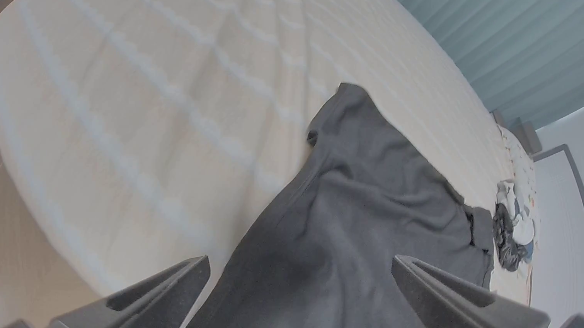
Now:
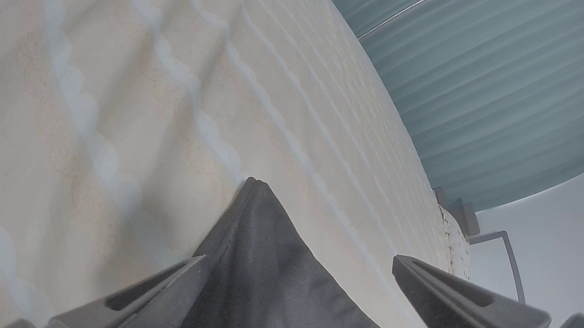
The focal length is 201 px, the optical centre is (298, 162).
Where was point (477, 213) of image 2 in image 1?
[537, 131]
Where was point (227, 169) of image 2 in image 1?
[329, 60]
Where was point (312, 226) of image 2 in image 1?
[376, 91]
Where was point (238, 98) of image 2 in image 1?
[321, 34]
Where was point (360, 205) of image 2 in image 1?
[404, 90]
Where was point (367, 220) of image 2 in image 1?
[413, 100]
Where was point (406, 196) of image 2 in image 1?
[449, 99]
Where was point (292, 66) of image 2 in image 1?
[339, 15]
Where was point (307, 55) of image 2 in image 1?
[345, 7]
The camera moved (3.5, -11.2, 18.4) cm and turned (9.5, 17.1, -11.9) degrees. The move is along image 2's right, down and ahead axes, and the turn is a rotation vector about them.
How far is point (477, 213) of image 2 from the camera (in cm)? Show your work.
Same point in image 1: (537, 131)
Lens distortion: too large to triangulate
Depth by eye: about 139.7 cm
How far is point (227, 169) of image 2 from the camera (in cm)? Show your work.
Same point in image 1: (329, 60)
Lens distortion: too large to triangulate
Depth by eye: about 14.3 cm
